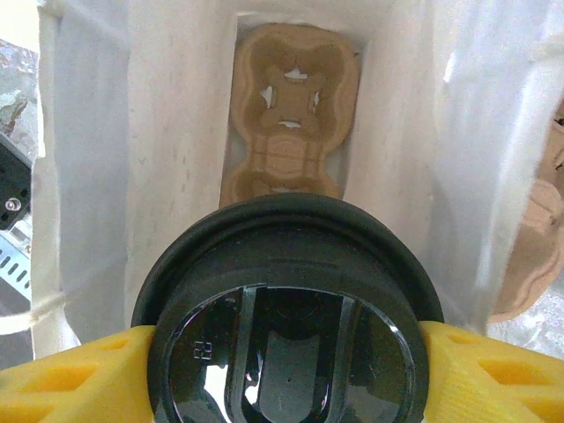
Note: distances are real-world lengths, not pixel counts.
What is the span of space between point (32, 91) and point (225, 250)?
1.218 feet

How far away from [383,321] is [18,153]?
41.3 centimetres

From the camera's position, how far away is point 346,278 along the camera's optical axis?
0.074 metres

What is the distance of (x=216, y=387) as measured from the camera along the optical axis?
82mm

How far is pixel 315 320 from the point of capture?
79 millimetres

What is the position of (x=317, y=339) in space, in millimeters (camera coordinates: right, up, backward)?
(8, -30, -80)

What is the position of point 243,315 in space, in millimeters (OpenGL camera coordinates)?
(-9, -24, -79)

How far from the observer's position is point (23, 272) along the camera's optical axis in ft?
1.243

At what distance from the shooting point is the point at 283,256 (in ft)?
0.251

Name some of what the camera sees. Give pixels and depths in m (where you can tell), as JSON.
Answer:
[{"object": "small takeout coffee cup", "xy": [286, 352], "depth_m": 0.081}, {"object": "brown moulded-pulp cup carrier", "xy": [286, 115]}, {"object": "tall white paper bag", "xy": [175, 132]}]

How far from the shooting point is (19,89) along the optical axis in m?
0.340

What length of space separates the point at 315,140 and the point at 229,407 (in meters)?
0.233

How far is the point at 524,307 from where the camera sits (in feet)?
0.935

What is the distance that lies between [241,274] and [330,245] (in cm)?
2.3

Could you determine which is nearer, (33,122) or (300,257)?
(300,257)

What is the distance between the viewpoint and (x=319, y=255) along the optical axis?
7.8 centimetres

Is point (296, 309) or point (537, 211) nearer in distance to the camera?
point (296, 309)
